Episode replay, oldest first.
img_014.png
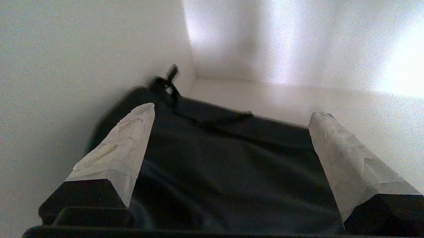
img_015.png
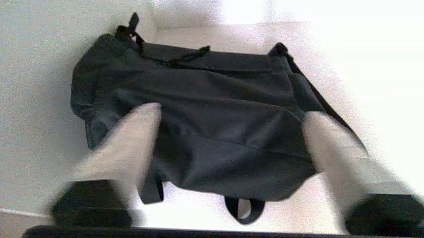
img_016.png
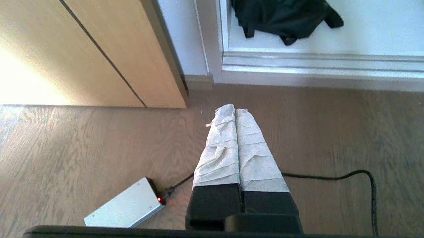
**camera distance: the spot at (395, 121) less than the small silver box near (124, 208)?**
Nope

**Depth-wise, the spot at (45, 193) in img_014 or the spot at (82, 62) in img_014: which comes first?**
The spot at (45, 193) in img_014

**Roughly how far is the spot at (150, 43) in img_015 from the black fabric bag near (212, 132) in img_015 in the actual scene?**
21.9 cm

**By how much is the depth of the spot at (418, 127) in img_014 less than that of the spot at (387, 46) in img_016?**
31.7 cm

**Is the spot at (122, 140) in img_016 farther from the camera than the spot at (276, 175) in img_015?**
Yep

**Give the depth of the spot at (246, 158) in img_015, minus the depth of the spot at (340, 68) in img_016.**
-44.3 cm

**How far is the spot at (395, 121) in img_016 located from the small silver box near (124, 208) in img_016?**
89.0 cm

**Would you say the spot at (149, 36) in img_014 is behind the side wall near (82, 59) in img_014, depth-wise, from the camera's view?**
Yep

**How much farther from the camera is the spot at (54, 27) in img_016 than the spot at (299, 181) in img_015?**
17.8 cm

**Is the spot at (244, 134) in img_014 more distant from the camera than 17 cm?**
Yep

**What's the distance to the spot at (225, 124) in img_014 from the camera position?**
32.7 cm

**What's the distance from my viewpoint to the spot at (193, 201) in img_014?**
22.1 cm

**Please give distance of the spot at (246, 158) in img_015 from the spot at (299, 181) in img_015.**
7.6 cm

